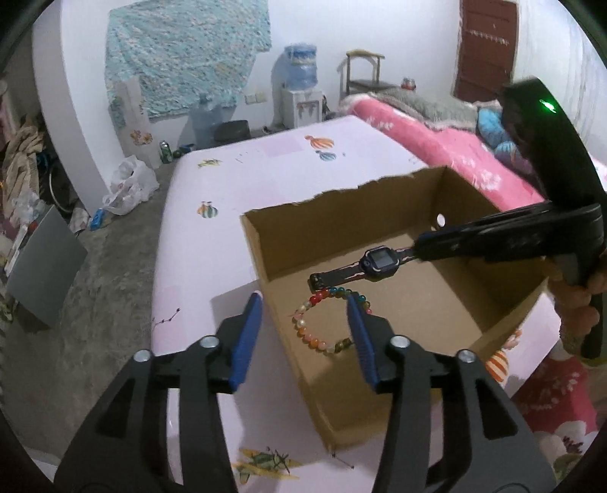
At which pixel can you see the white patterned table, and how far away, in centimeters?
(213,234), 36.6 centimeters

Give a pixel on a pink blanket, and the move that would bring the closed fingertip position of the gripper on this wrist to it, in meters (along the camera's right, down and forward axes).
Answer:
[436,140], offset (0.357, -0.311, 0.389)

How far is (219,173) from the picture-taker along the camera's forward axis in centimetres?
49.5

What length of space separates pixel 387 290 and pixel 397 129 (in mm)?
511

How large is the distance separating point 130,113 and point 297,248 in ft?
5.758

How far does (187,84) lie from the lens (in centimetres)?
130.9

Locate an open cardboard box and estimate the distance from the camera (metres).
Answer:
[287, 231], 0.265 metres

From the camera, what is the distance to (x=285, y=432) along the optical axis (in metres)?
0.181

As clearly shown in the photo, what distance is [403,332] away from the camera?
24.9 centimetres

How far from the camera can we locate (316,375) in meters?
0.222

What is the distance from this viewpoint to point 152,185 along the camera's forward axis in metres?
1.288

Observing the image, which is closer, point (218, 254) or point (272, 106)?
point (218, 254)

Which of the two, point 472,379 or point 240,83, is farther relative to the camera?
point 240,83

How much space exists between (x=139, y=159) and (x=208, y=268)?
169.2 cm

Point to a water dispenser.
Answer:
[300,87]

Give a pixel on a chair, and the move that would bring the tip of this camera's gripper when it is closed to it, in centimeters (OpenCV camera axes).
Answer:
[364,72], offset (54.6, -160.9, 156.4)

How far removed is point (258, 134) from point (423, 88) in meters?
1.943

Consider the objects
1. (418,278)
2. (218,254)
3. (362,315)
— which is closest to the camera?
(362,315)

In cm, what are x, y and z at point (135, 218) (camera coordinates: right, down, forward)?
(-101.7, -14.2, 112.2)

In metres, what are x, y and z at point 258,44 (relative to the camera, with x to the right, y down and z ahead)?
(-0.357, -1.511, 1.286)

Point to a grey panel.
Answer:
[44,266]

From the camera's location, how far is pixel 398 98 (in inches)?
26.42

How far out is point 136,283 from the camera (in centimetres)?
83.5
